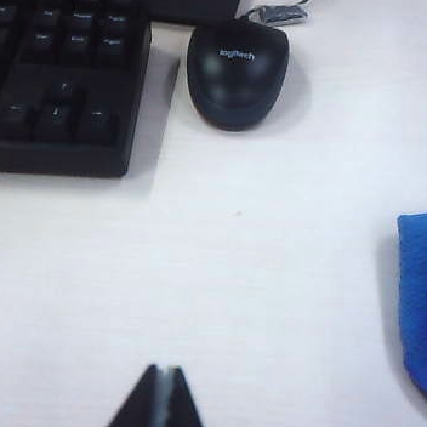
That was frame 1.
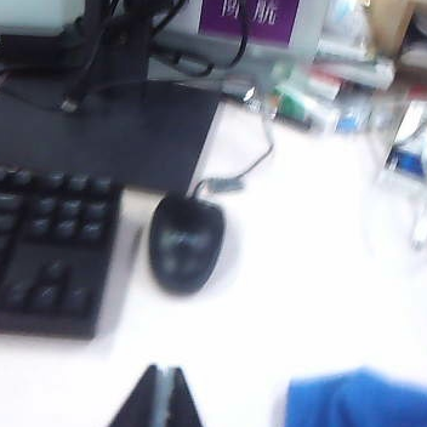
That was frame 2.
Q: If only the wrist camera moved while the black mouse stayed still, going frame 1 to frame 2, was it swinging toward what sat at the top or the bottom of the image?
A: The top
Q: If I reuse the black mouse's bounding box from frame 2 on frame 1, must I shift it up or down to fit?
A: Up
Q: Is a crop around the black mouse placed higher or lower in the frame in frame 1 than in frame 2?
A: Higher
